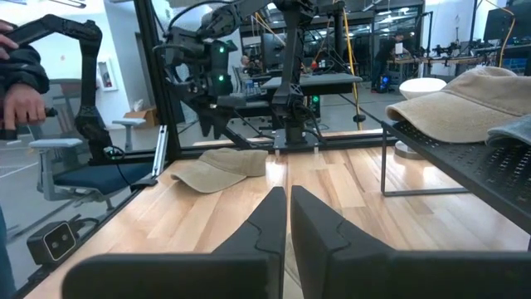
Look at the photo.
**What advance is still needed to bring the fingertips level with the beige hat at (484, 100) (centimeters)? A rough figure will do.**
About 22 centimeters

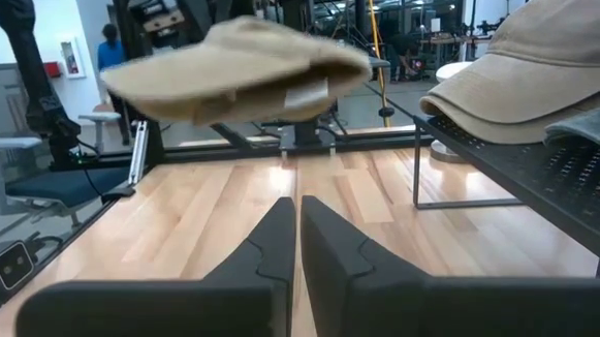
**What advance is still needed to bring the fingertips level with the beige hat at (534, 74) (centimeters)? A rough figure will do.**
About 23 centimeters

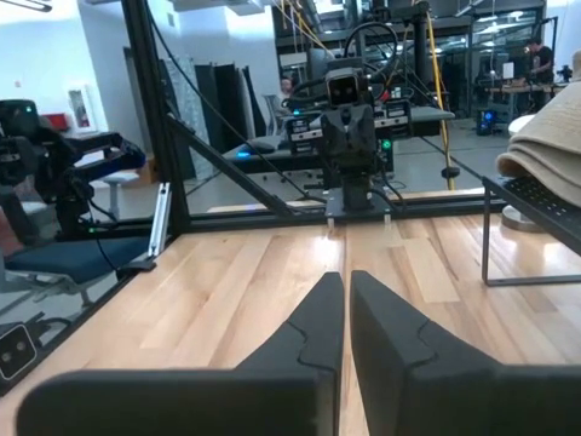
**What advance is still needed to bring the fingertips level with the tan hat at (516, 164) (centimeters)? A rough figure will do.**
About 29 centimeters

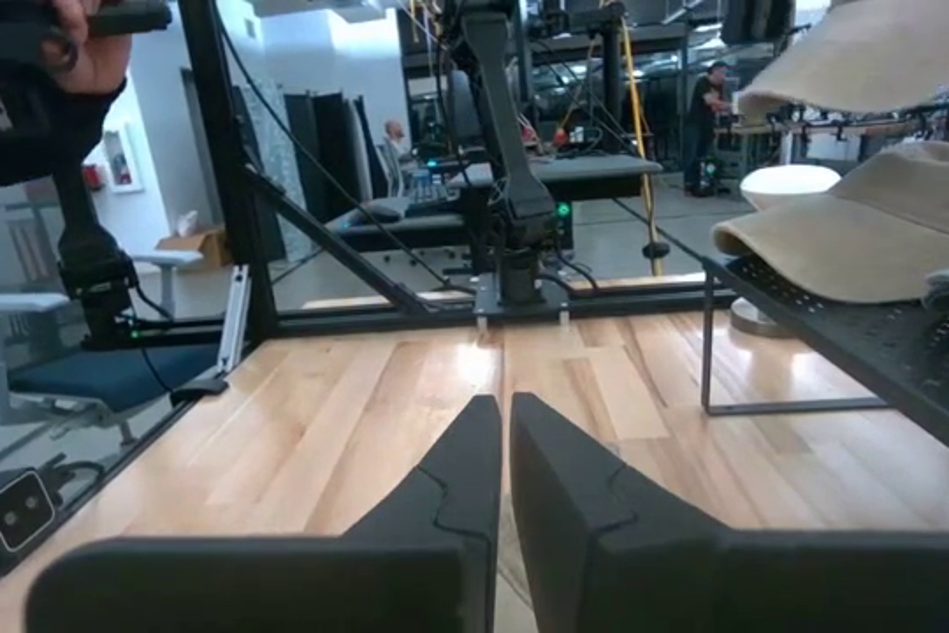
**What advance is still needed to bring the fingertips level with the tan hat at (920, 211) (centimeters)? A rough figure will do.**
About 22 centimeters

